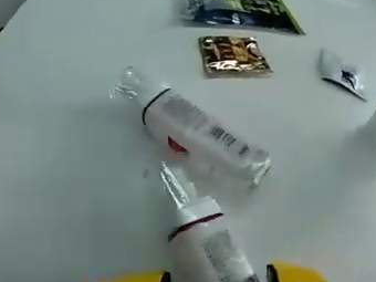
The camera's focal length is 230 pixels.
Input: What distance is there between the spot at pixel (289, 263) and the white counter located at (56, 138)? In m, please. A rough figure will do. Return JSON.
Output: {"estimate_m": 0.19}
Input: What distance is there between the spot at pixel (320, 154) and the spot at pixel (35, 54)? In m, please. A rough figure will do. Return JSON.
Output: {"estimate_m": 0.32}
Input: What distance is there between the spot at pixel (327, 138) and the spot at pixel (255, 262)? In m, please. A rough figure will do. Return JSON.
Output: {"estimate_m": 0.12}
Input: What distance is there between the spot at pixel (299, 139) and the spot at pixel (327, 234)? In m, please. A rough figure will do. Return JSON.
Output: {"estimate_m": 0.08}
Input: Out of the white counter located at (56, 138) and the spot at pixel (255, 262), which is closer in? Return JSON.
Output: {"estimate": "spot at pixel (255, 262)"}
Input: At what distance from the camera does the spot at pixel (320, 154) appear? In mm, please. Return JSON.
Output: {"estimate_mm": 162}
